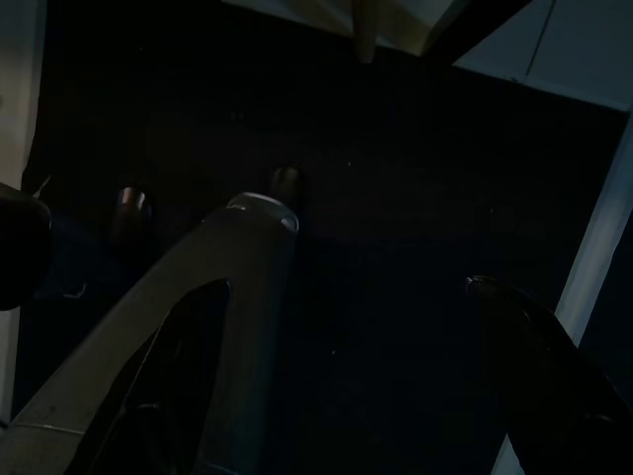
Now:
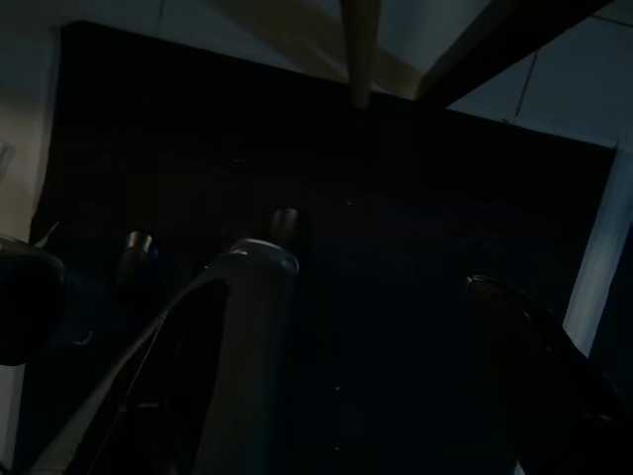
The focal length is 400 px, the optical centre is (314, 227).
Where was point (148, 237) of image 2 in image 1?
[142, 194]
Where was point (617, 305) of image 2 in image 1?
[619, 275]
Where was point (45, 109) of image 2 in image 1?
[33, 56]
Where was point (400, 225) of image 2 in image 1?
[401, 187]
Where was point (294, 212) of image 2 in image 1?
[293, 172]
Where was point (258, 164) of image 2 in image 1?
[257, 121]
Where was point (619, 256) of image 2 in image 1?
[624, 225]
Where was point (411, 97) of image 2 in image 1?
[418, 52]
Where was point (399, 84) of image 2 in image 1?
[405, 38]
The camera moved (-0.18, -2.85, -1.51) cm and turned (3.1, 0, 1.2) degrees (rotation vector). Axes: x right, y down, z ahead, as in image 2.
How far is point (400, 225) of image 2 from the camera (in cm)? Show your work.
Match in image 1: (401, 187)
Lens distortion: small
Without the rotation = (401, 187) rotated by (-3.1, 0, -1.2) degrees = (400, 207)
Disparity in y = 207 - 225 = -18 px
Pixels from centre = 207 - 227 = -20 px
Depth = (focal length * move down - pixels from centre * move ahead) / disparity = (400 * (-2.85) - (-20) * (-1.51)) / (-18) = (-1140 - 30.2) / (-18) = -1170.2 / (-18) = 65.0 cm
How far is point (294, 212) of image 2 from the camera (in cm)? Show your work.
Match in image 1: (293, 172)
Lens distortion: small
Without the rotation = (293, 172) rotated by (-3.1, 0, -1.2) degrees = (292, 194)
Disparity in y = 194 - 212 = -18 px
Pixels from centre = 194 - 227 = -33 px
Depth = (focal length * move down - pixels from centre * move ahead) / disparity = (400 * (-2.85) - (-33) * (-1.51)) / (-18) = (-1140 - 49.83) / (-18) = -1189.83 / (-18) = 66.1 cm
